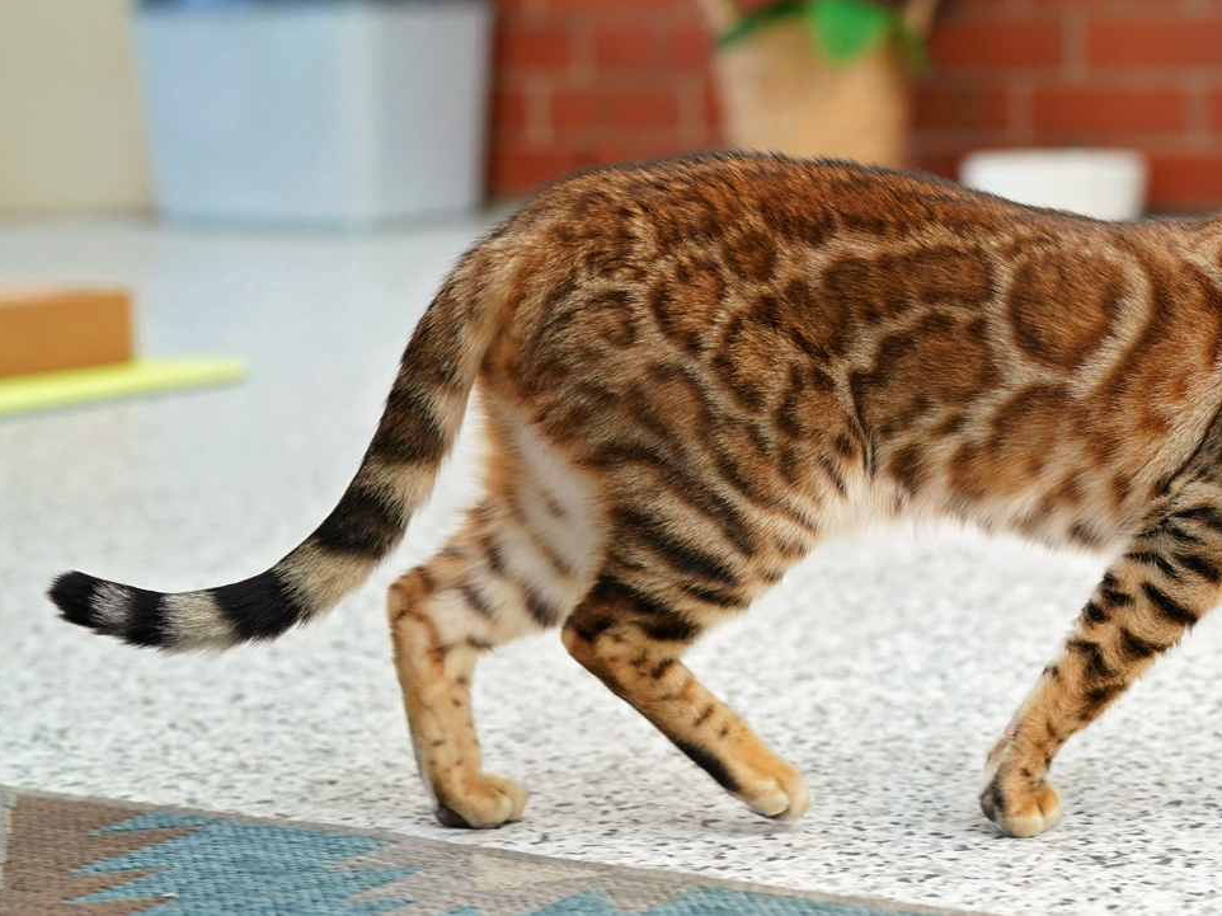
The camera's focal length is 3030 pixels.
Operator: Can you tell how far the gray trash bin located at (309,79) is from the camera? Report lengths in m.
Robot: 3.419 meters
